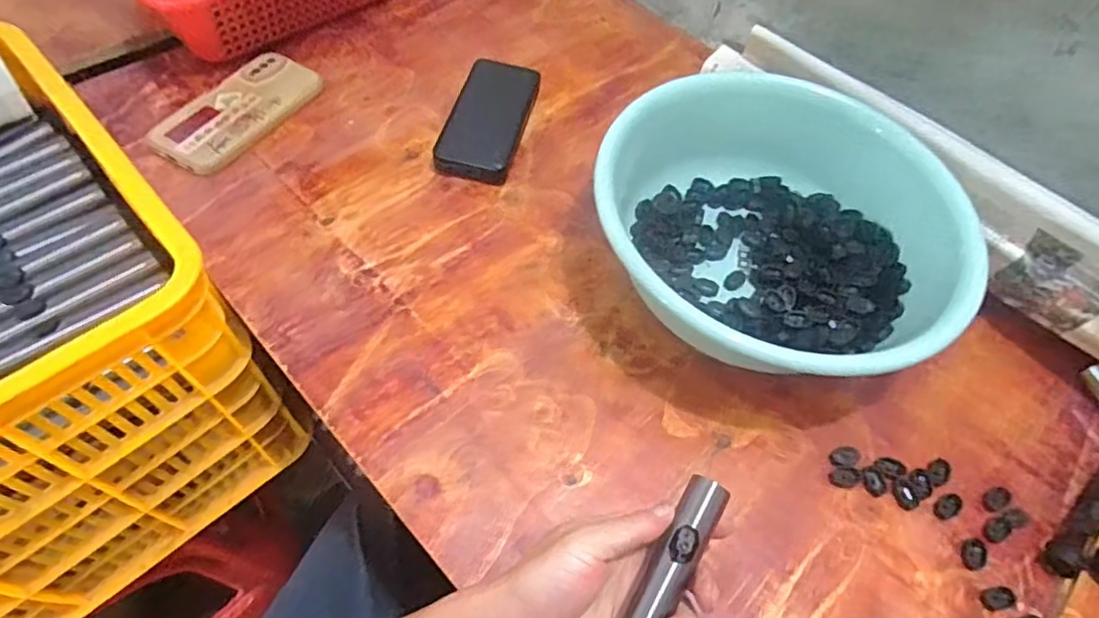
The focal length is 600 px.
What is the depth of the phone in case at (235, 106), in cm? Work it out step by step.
Opposite edges: (169, 159), (306, 67)
Physical span ≈ 16.5 cm
Span in the image = √((306 − 169)² + (159 − 67)²) = 165 px
Depth = focal length × physical span / span in the image = 600 × 16.5 / 165 = 60.0 cm
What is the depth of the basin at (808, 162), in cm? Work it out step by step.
Opposite edges: (599, 224), (980, 224)
Physical span ≈ 31.7 cm
Span in the image = 980 − 599 = 381 px
Depth = focal length × physical span / span in the image = 600 × 31.7 / 381 = 49.9 cm
